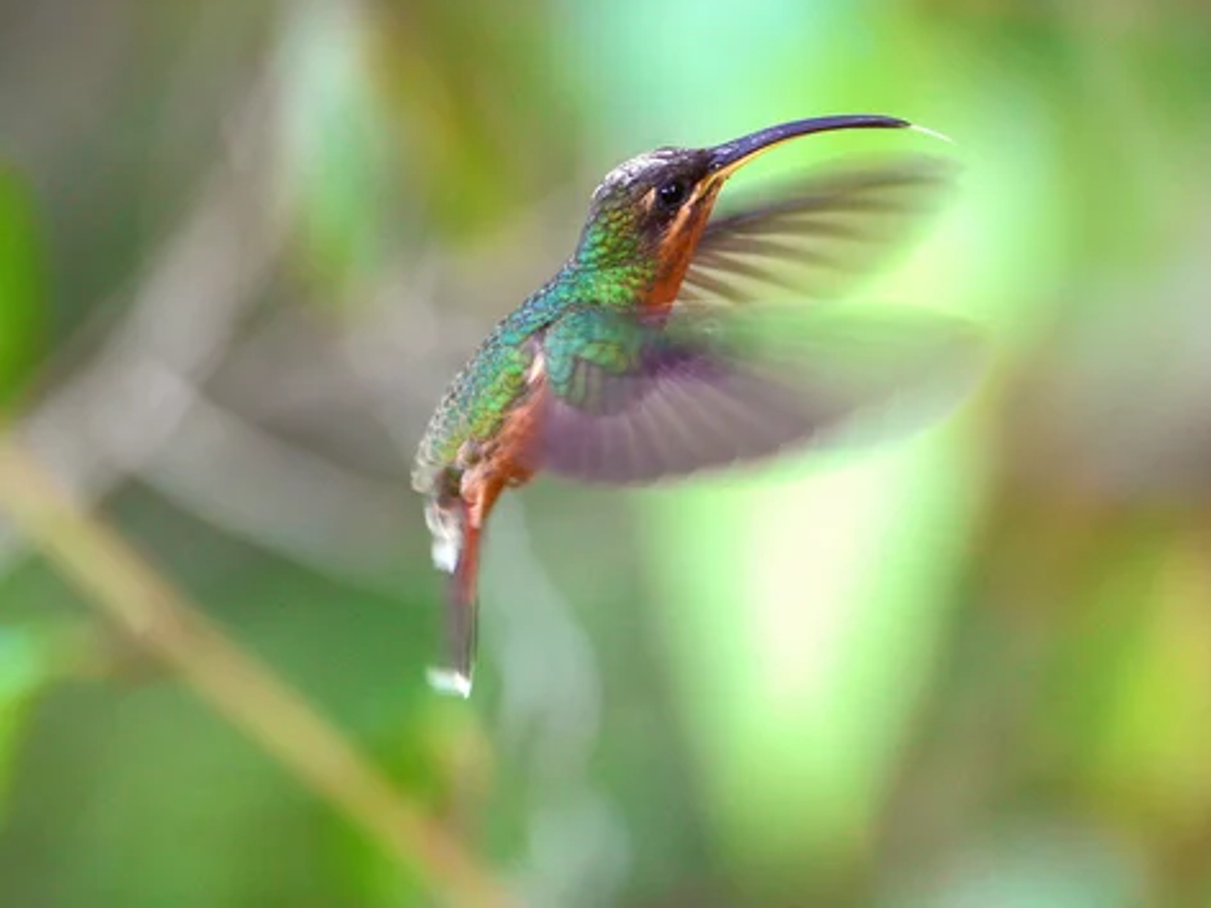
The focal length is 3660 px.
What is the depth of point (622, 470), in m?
0.50
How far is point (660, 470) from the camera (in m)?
0.51
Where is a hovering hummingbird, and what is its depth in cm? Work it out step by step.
Pixel: (681, 347)
Endpoints: (429, 506), (937, 178)
Span in pixels = √((937 − 429)² + (506 − 178)²) = 605 px
Real span ≈ 9.0 cm
Distance = focal length × real span / span in pixels = 3660 × 9.0 / 605 = 54.4 cm
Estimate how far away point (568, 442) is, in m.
0.51
